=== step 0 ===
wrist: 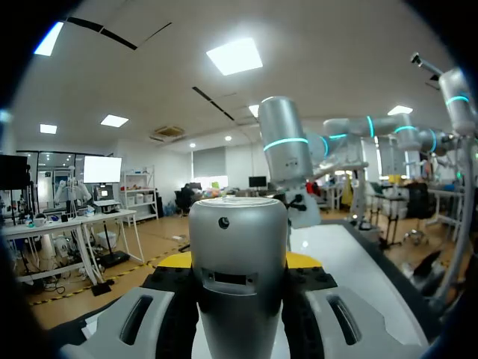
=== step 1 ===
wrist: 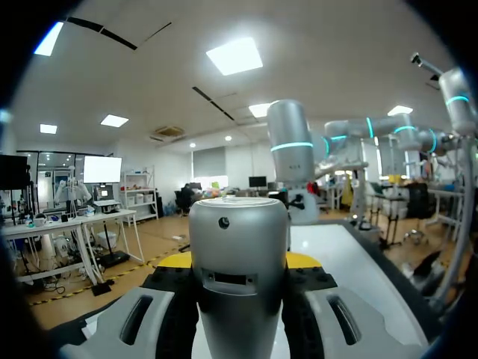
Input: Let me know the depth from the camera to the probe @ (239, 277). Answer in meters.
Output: About 0.07 m.
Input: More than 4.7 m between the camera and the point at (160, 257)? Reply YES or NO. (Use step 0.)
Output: NO.
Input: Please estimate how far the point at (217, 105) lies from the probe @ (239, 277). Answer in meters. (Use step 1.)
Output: Somewhere around 3.42 m.
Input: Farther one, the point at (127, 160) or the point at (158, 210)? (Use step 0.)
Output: The point at (158, 210), I'd say.
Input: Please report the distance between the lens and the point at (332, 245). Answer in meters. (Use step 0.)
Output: Roughly 0.49 m.
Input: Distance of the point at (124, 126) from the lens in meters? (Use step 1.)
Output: Close to 2.96 m.
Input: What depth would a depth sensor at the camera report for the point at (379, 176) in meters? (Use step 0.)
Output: The point at (379, 176) sits about 3.81 m away.
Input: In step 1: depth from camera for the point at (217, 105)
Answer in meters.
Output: 2.99 m or so.
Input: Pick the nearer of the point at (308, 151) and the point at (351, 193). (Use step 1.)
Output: the point at (308, 151)
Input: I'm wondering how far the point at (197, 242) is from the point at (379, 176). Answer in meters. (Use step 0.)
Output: Estimated: 5.90 m.
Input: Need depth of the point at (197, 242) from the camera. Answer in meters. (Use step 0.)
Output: About 0.07 m from the camera.
